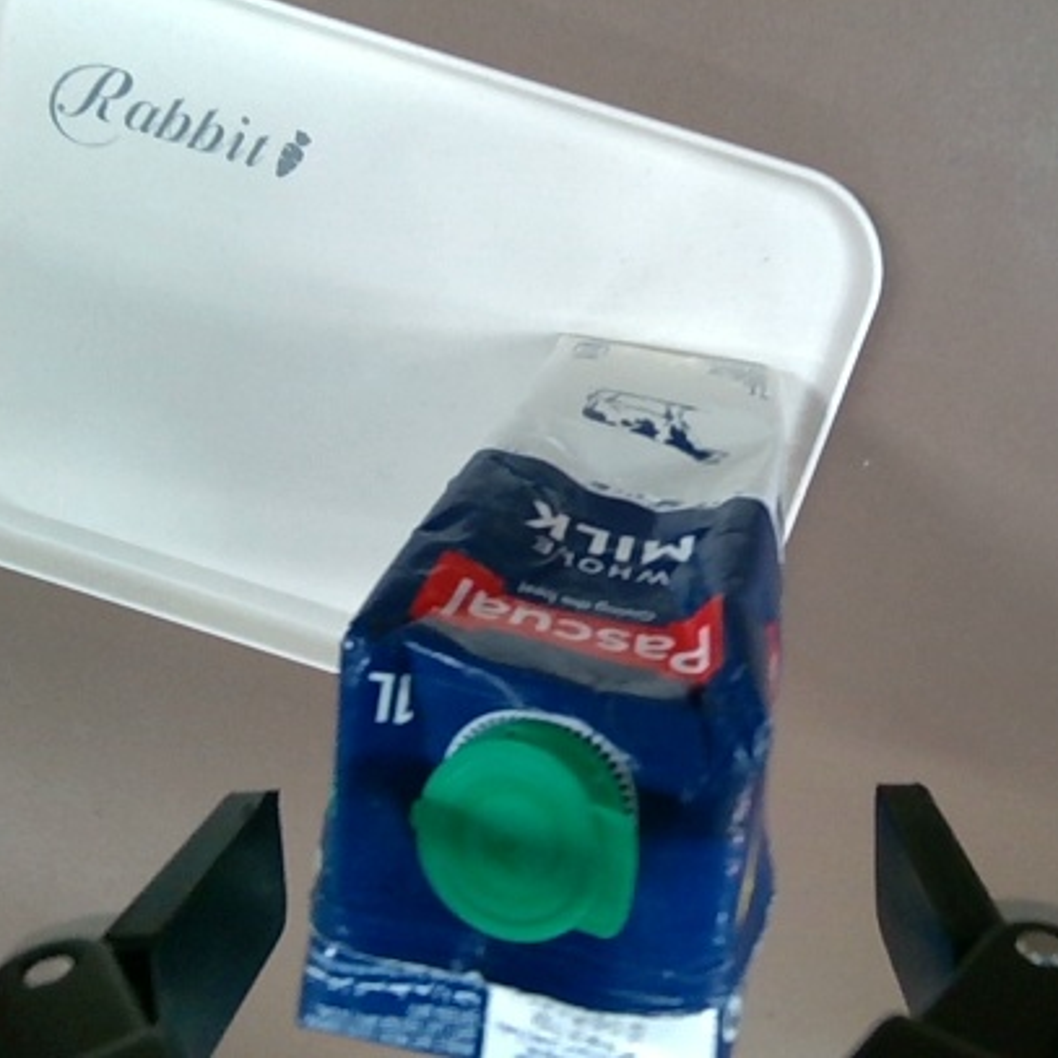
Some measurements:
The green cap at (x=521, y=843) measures 3 centimeters across.
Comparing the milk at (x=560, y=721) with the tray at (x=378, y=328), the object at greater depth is the tray.
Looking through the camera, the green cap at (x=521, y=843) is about 14 centimeters away.
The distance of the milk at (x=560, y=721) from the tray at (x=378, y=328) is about 22 centimeters.
